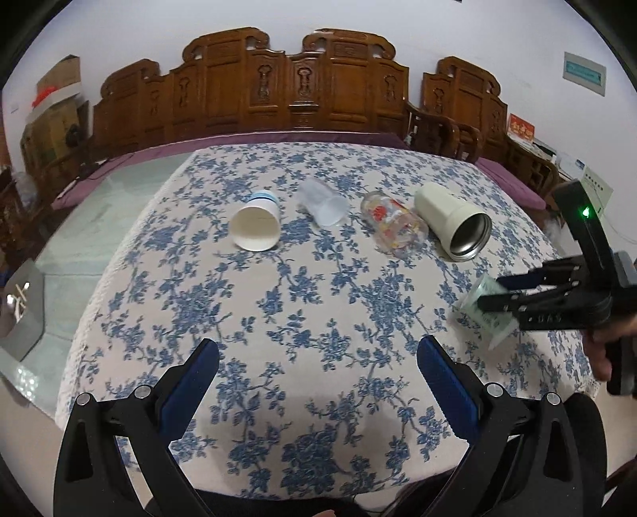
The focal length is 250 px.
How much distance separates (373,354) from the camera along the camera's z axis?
0.781 feet

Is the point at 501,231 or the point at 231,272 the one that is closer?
the point at 231,272

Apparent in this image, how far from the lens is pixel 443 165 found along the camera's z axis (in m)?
0.662

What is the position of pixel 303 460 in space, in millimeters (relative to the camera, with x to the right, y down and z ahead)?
(-12, 163, 163)

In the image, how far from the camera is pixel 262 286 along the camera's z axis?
293mm

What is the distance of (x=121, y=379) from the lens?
187 millimetres

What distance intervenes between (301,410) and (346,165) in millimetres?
545

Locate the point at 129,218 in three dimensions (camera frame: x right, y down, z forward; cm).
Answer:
(-39.9, -10.9, 39.6)

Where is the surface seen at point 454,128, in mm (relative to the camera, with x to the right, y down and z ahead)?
(524, -545, 715)

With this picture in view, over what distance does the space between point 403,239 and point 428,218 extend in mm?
63

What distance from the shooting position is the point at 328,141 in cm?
104.5

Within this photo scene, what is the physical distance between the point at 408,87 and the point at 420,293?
4.747ft

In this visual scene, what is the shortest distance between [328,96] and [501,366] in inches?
55.02

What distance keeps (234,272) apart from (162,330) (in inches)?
4.73

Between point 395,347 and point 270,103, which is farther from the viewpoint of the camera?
point 270,103

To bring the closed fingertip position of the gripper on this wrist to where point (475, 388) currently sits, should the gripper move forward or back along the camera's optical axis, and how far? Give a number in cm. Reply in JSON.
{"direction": "back", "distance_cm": 6.2}

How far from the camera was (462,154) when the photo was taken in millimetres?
875

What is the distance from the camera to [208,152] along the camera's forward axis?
0.627m

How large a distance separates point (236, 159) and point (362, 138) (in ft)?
2.585

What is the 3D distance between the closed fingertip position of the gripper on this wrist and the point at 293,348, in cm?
12.0

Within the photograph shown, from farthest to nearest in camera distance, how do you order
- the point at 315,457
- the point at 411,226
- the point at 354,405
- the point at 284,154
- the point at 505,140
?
the point at 505,140 > the point at 284,154 > the point at 411,226 > the point at 354,405 > the point at 315,457

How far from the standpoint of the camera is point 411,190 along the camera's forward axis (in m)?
0.500

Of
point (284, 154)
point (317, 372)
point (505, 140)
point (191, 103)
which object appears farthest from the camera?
point (505, 140)

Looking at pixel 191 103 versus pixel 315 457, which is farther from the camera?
pixel 191 103

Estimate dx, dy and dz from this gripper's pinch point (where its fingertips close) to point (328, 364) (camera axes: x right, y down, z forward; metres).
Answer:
(0.010, 0.059, 0.100)

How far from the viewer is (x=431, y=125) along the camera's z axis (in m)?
0.873

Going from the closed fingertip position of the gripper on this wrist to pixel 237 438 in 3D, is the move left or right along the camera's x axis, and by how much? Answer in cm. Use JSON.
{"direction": "left", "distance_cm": 7.2}
